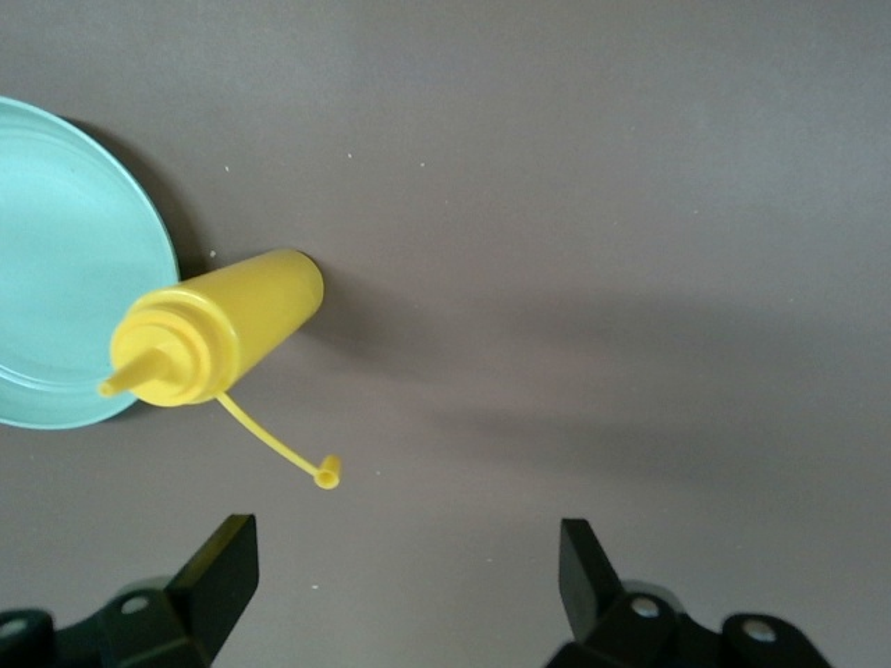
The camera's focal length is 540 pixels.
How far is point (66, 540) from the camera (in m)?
0.40
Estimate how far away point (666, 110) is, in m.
0.30
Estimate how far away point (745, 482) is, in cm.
37.0
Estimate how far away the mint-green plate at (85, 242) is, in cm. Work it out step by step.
Real span ≈ 17.4 cm
Edge pixels: (89, 138), (89, 423)
Apparent span = 423 - 138 = 285 px
Depth = focal length · real span / apparent span = 540 · 17.4 / 285 = 33.0 cm
